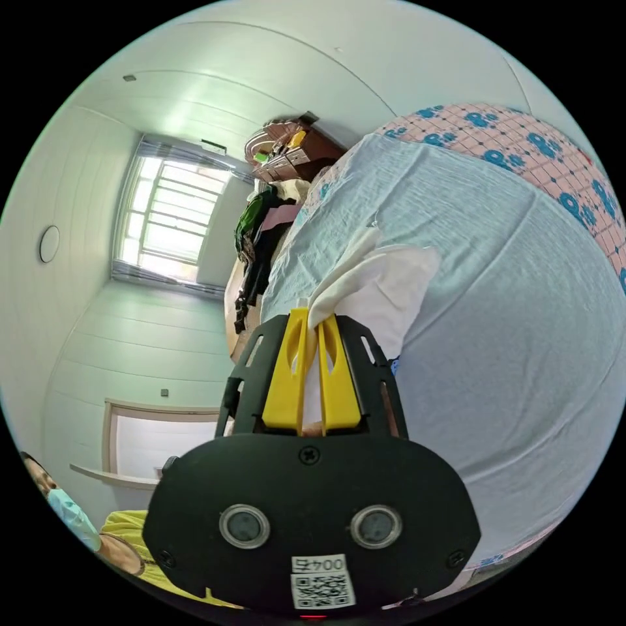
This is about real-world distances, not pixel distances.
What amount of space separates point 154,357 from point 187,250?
2114mm

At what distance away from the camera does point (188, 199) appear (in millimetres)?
2416

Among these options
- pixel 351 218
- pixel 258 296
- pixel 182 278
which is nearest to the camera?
pixel 351 218

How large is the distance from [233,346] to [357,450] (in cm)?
236.7

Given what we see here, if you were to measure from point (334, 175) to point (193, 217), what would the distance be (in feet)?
11.066

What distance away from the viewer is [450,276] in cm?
27.3

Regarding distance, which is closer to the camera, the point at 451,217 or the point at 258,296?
the point at 451,217

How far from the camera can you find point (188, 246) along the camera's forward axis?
291.4 cm

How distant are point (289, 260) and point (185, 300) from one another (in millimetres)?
3523

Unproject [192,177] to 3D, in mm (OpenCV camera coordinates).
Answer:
(-2150, -2468, 2186)

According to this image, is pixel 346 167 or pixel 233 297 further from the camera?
pixel 233 297

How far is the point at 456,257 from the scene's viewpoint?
265 mm

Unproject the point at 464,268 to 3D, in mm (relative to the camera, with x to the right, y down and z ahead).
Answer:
(267, -88, 252)

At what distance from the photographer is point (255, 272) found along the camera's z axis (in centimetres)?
175.1

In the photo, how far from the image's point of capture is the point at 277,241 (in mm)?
1570

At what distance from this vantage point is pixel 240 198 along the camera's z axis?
2.744m

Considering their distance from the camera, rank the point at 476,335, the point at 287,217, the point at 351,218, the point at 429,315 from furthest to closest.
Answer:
1. the point at 287,217
2. the point at 351,218
3. the point at 429,315
4. the point at 476,335

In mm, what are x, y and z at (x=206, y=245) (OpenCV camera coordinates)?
(-2078, -1378, 2969)

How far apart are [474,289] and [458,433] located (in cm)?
24.5

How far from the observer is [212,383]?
2461 millimetres

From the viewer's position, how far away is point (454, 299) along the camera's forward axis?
0.265 metres

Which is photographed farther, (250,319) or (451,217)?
(250,319)

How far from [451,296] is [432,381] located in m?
0.156
